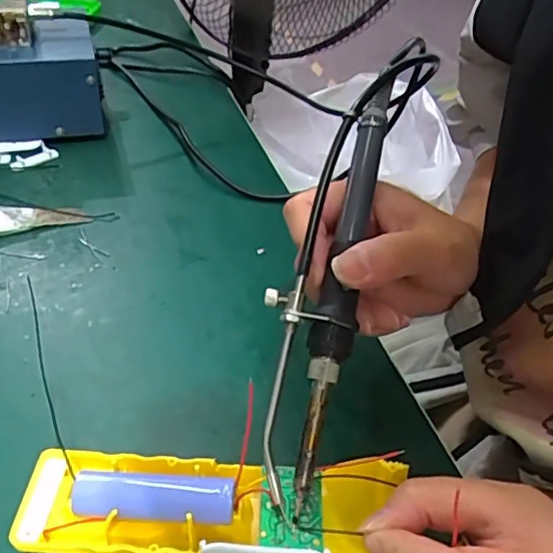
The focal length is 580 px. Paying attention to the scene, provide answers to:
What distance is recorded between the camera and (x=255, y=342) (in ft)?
1.117

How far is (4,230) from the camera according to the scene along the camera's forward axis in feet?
1.263

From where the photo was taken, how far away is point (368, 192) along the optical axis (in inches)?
10.82

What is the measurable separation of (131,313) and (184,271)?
46 mm

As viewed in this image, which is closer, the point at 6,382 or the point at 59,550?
the point at 59,550

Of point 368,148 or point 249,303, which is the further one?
point 249,303

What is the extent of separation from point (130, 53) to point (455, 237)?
1.498 feet

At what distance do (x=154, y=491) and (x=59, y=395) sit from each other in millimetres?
98

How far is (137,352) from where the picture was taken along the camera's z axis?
33.0 centimetres

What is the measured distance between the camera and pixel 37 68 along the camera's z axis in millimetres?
425

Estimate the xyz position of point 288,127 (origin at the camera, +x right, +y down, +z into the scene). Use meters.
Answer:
(0.018, -0.234, 0.915)

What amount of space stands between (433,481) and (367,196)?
128 mm

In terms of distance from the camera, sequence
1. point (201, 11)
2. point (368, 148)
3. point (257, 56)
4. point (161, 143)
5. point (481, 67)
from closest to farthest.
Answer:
point (368, 148), point (481, 67), point (161, 143), point (201, 11), point (257, 56)

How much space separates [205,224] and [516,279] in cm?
22.2

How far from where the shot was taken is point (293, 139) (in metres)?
0.923

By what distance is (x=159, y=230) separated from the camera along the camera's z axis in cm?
40.4

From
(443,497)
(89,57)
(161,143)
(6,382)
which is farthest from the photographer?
(161,143)

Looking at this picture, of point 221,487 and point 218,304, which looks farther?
point 218,304

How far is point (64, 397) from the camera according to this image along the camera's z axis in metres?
0.306

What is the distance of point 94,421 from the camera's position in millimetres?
298

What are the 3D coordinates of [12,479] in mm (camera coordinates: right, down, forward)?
(-122, 93, 268)

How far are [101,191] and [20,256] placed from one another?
8.5cm

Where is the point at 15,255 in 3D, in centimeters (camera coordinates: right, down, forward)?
(-16.7, -1.3, 37.3)
